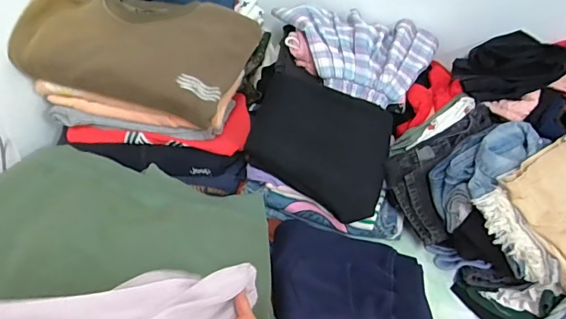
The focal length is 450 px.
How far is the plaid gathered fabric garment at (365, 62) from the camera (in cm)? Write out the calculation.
Opposite edges: (271, 10), (425, 69)
True size ≈ 36.1 cm
Size in pixels = √((425 - 271)² + (69 - 10)²) = 165 px
Depth = focal length × true size / size in pixels = 450 × 36.1 / 165 = 98.5 cm
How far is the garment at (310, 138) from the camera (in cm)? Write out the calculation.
Opposite edges: (251, 120), (384, 173)
True size ≈ 27.5 cm
Size in pixels = √((384 - 251)² + (173 - 120)²) = 143 px
Depth = focal length × true size / size in pixels = 450 × 27.5 / 143 = 86.5 cm
